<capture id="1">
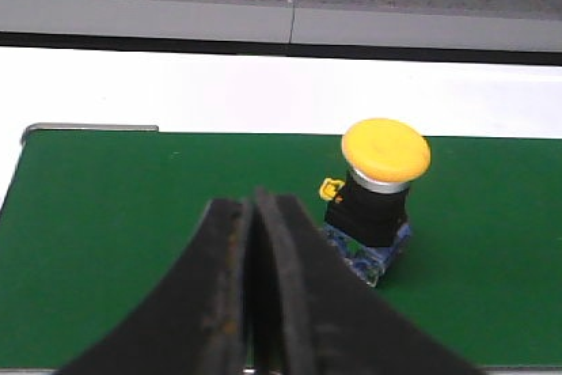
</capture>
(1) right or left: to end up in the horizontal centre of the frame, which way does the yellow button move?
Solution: Left.
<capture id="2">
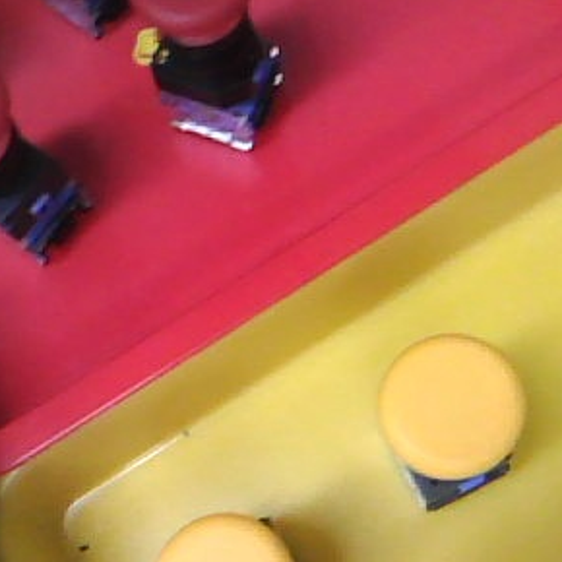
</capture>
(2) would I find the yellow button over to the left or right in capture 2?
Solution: Right.
